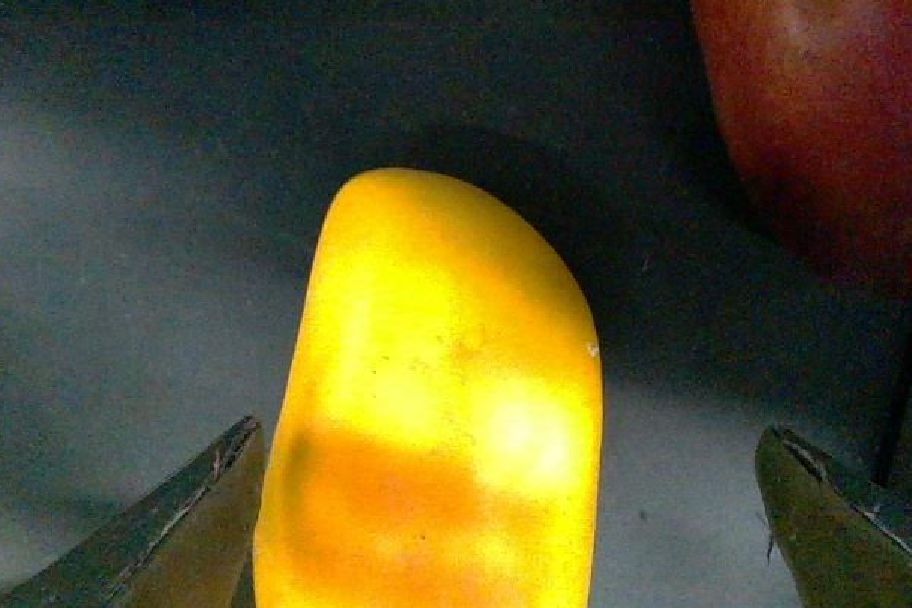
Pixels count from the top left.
Is the right half of the image free of the red apple? No.
Which way should a wrist camera swing, left or right, to re-center its view from the small yellow fruit at (425, 527) to the red apple? Right.
If this photo were turned upside down, which would then appear lower in it: the red apple or the small yellow fruit at (425, 527)? The red apple.
